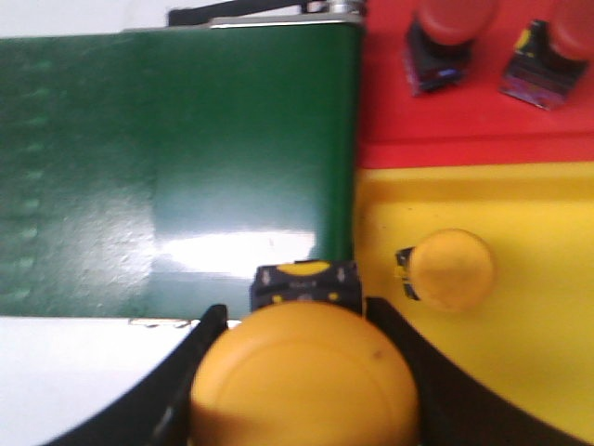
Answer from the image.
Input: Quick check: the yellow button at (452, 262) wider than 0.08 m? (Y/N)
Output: N
